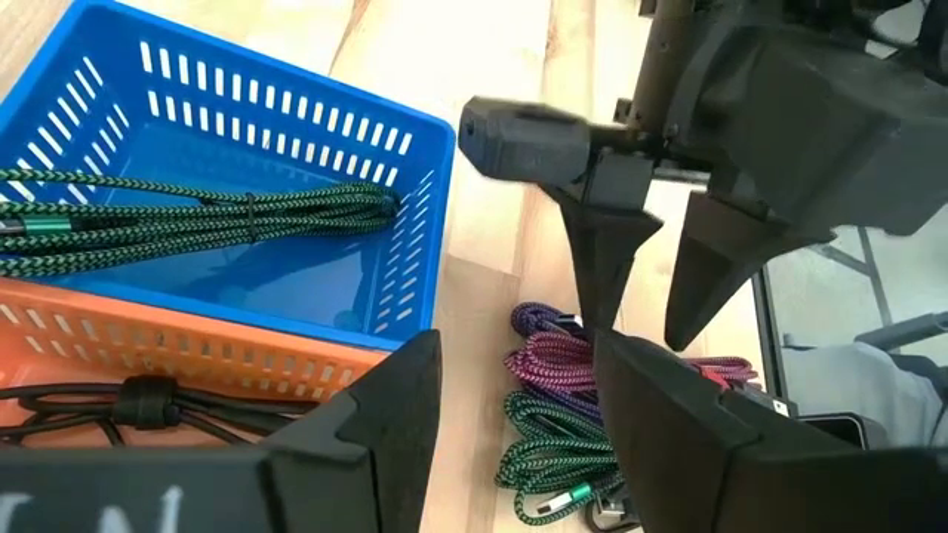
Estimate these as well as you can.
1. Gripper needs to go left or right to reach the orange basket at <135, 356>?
left
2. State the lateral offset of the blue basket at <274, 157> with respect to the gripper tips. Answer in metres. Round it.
left: 0.11
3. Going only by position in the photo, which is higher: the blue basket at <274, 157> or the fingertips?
The blue basket at <274, 157>.
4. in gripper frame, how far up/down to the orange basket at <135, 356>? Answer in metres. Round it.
down: 0.03
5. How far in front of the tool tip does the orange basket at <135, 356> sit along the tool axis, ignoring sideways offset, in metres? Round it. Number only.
0.05
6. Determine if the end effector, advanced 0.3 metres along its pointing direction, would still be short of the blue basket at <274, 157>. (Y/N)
N.
